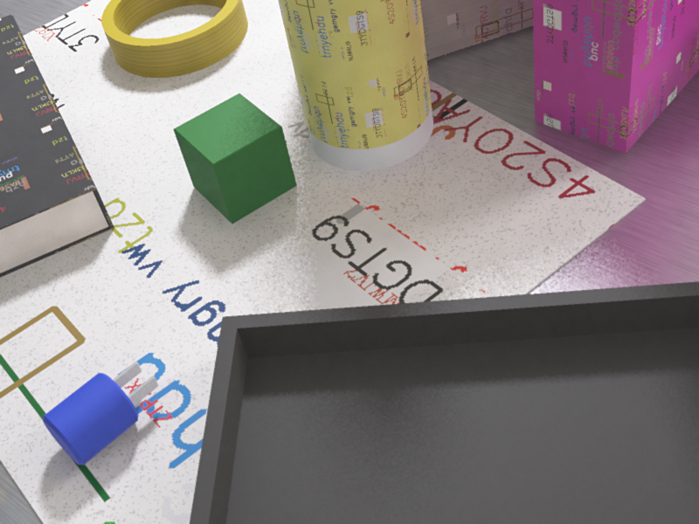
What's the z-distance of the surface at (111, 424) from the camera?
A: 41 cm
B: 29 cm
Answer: A
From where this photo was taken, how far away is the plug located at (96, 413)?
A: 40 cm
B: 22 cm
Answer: A
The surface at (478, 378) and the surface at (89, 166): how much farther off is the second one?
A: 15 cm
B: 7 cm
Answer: A
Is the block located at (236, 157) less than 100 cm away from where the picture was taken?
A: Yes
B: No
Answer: A
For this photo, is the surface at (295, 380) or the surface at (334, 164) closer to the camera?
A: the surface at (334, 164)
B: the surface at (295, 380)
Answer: B
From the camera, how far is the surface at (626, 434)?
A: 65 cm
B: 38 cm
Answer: B
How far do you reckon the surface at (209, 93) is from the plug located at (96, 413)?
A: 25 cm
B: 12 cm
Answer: A
